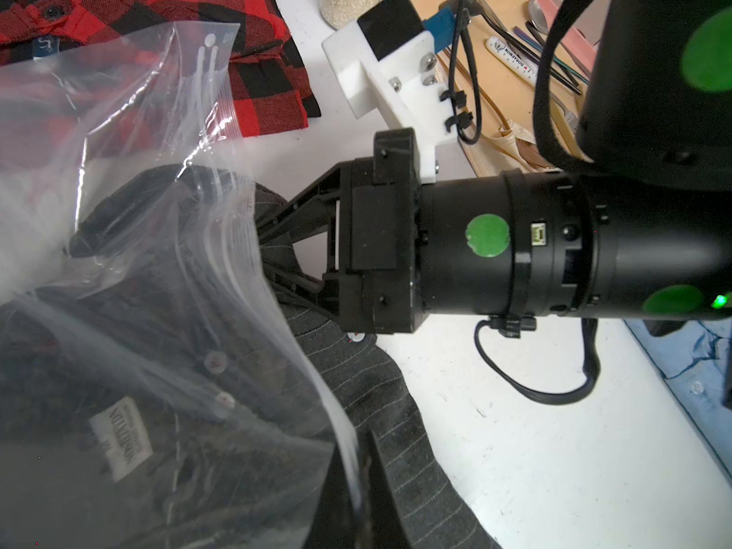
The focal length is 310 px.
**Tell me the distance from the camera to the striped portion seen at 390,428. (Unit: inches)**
7.4 inches

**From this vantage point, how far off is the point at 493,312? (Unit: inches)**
4.7 inches

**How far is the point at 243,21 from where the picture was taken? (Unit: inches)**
10.1 inches

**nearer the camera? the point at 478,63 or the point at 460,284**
the point at 460,284

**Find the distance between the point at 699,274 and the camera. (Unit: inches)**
3.7 inches

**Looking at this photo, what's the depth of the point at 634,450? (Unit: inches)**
10.5 inches

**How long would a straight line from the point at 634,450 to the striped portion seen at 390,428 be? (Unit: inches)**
9.0 inches

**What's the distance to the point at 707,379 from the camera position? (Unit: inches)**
11.4 inches

